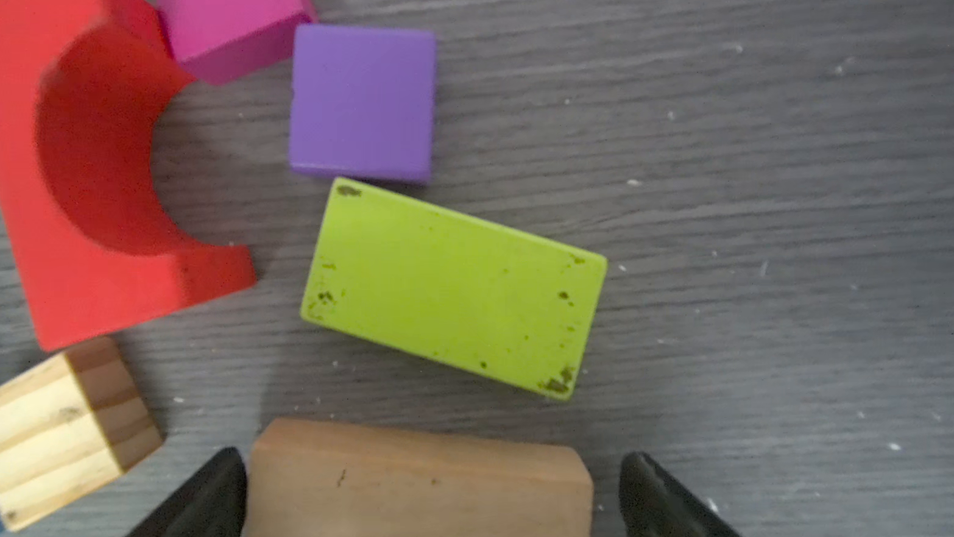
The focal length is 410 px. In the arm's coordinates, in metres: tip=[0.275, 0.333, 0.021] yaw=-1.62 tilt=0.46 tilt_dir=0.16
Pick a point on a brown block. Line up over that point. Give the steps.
Brown block: at (418, 507)
Spot straight below the gripper: (431, 469)
Gap right in the picture ≈ -0.002 m
Gap up in the picture ≈ -0.003 m
Picture right, in the arm's axes = (cos(yaw), sin(yaw)) = (cos(-1.62), sin(-1.62)) = (-0.049, -0.999)
Picture up, in the arm's axes = (-sin(yaw), cos(yaw)) = (0.999, -0.049)
Move = gap right * picture right + gap up * picture up = -0.002 * (-0.049, -0.999) + (-0.003) * (0.999, -0.049) = (-0.003, 0.002) m
Goal = tip + move = (0.275, 0.333) + (-0.003, 0.002) = (0.272, 0.335) m
Distance to move = sqrt((-0.003)^2 + 0.002^2) = 0.004 m
Already lined up (within 0.02 m)? 0.004 < 0.02, so yes
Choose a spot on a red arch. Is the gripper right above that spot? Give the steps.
Red arch: at (83, 172)
Spot straight below the gripper: (431, 469)
Gap right in the picture ≈ -0.067 m
Gap up in the picture ≈ 0.064 m
Picture right, in the arm's axes = (cos(yaw), sin(yaw)) = (cos(-1.62), sin(-1.62)) = (-0.049, -0.999)
Picture up, in the arm's axes = (-sin(yaw), cos(yaw)) = (0.999, -0.049)
Move = gap right * picture right + gap up * picture up = -0.067 * (-0.049, -0.999) + 0.064 * (0.999, -0.049) = (0.067, 0.064) m
Goal = tip + move = (0.275, 0.333) + (0.067, 0.064) = (0.342, 0.397) m
Distance to move = sqrt(0.067^2 + 0.064^2) = 0.093 m
Lined up (within 0.02 m)? 0.093 >= 0.02, so no
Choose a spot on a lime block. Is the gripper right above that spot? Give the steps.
Lime block: at (453, 286)
Spot straight below the gripper: (431, 469)
Gap right in the picture ≈ 0.006 m
Gap up in the picture ≈ 0.041 m
Picture right, in the arm's axes = (cos(yaw), sin(yaw)) = (cos(-1.62), sin(-1.62)) = (-0.049, -0.999)
Picture up, in the arm's axes = (-sin(yaw), cos(yaw)) = (0.999, -0.049)
Move = gap right * picture right + gap up * picture up = 0.006 * (-0.049, -0.999) + 0.041 * (0.999, -0.049) = (0.041, -0.008) m
Goal = tip + move = (0.275, 0.333) + (0.041, -0.008) = (0.316, 0.325) m
Distance to move = sqrt(0.041^2 + (-0.008)^2) = 0.042 m
Lined up (within 0.02 m)? 0.042 >= 0.02, so no
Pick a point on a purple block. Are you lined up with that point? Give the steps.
Purple block: at (362, 102)
Spot straight below the gripper: (431, 469)
Gap right in the picture ≈ -0.013 m
Gap up in the picture ≈ 0.077 m
Picture right, in the arm's axes = (cos(yaw), sin(yaw)) = (cos(-1.62), sin(-1.62)) = (-0.049, -0.999)
Picture up, in the arm's axes = (-sin(yaw), cos(yaw)) = (0.999, -0.049)
Move = gap right * picture right + gap up * picture up = -0.013 * (-0.049, -0.999) + 0.077 * (0.999, -0.049) = (0.078, 0.009) m
Goal = tip + move = (0.275, 0.333) + (0.078, 0.009) = (0.353, 0.342) m
Distance to move = sqrt(0.078^2 + 0.009^2) = 0.079 m
Lined up (within 0.02 m)? 0.079 >= 0.02, so no
